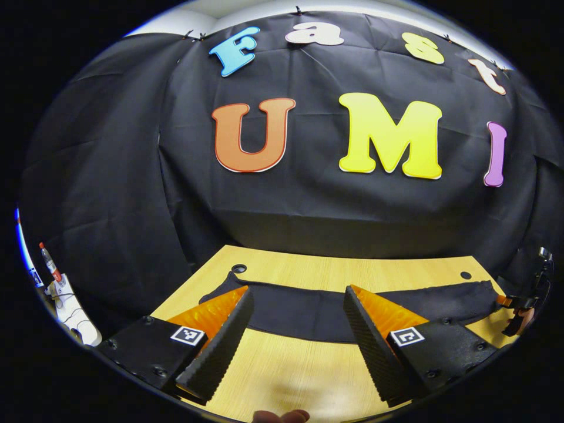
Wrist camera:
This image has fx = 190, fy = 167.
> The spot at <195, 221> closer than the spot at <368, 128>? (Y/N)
N
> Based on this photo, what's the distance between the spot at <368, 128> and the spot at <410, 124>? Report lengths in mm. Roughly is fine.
151
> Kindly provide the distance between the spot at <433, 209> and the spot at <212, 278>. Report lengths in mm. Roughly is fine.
819
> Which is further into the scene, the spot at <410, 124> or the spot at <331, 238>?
spot at <331, 238>
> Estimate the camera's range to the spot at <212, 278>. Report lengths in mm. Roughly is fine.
594
